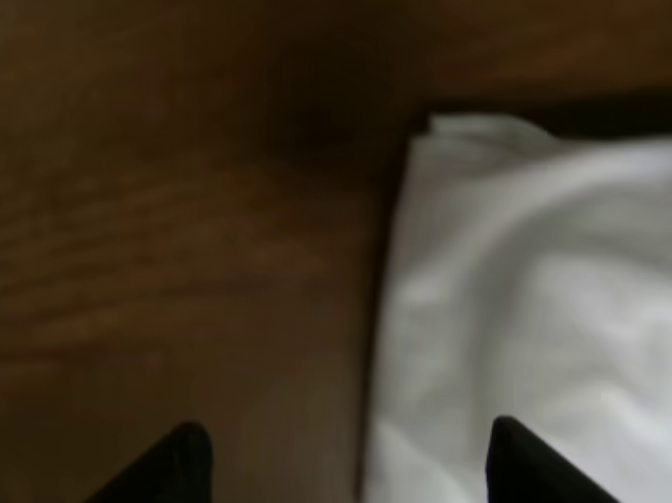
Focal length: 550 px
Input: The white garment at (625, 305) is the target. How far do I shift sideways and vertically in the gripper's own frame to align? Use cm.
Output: Go 12 centimetres right and 4 centimetres down.
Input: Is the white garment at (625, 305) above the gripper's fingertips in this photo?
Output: Yes.
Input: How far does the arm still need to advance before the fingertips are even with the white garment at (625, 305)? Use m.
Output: The white garment at (625, 305): 0.12 metres.
